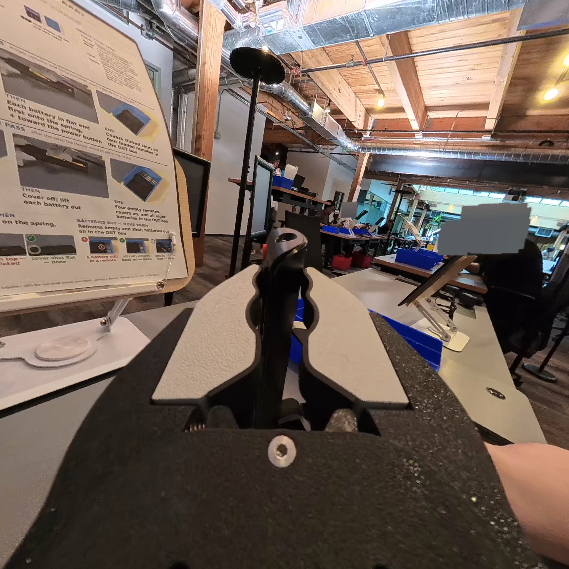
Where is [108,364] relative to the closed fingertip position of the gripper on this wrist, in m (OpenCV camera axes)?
(-0.274, 0.133, 0.229)

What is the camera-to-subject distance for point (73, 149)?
0.297 meters

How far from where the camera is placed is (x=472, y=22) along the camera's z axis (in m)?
2.779

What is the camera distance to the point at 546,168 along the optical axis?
441.1 cm

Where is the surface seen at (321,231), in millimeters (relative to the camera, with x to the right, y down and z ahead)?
(701, -1011, 4536)

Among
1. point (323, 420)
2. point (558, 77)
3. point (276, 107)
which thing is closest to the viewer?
point (323, 420)

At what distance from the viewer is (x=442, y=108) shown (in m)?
4.701

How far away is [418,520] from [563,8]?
2.989m

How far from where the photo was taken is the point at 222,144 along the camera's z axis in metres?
4.916

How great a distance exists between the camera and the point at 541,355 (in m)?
2.739

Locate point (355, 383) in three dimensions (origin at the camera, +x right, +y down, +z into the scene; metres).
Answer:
(0.020, 0.028, 0.068)

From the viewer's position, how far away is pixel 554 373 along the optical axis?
2.364 metres

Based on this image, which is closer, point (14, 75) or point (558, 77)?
point (14, 75)

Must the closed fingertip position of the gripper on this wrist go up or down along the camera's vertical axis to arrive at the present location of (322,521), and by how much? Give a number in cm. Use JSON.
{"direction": "down", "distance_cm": 4.8}

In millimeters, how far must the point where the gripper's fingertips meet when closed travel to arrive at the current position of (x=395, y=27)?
3006

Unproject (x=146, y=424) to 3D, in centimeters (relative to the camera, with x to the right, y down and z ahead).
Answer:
(-3.3, 3.3, 5.7)

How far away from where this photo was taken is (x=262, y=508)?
4.2 centimetres

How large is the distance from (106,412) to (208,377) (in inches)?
0.97

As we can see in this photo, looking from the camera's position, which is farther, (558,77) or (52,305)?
(558,77)

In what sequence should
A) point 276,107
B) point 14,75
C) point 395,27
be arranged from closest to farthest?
point 14,75, point 395,27, point 276,107

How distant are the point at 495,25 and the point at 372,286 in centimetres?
382.7

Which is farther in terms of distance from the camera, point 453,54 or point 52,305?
point 453,54

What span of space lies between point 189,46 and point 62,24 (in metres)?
3.384

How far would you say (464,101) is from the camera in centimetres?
436.1

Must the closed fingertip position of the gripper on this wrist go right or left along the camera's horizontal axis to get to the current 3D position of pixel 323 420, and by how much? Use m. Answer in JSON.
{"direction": "right", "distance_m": 0.039}

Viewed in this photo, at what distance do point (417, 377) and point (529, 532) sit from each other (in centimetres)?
33.3

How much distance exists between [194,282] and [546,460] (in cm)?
279.6
